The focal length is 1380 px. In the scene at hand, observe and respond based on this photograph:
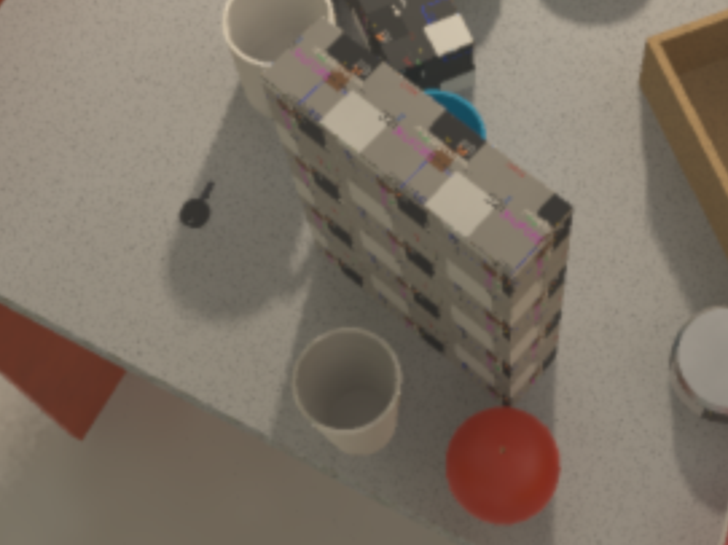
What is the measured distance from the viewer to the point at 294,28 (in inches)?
46.68

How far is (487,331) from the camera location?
0.921m

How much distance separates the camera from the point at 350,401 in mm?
1070

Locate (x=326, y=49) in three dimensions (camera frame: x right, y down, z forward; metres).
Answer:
(-0.023, -0.138, 0.847)

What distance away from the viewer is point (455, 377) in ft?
3.519

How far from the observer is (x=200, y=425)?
6.065 feet

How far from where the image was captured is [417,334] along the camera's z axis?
108.4 centimetres

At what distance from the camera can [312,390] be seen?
3.325 ft

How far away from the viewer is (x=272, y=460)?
1823 mm

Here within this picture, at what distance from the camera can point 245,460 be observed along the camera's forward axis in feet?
5.991
